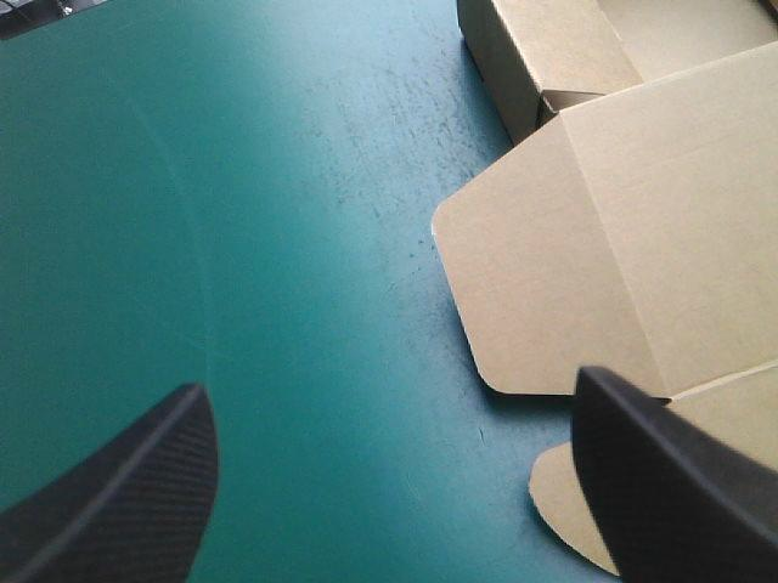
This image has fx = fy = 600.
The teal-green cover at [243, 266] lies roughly 14.8 inches from the fingertips.
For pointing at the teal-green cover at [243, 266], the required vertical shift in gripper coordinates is down.
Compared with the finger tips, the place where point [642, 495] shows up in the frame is lower.
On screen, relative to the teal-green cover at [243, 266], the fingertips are lower.
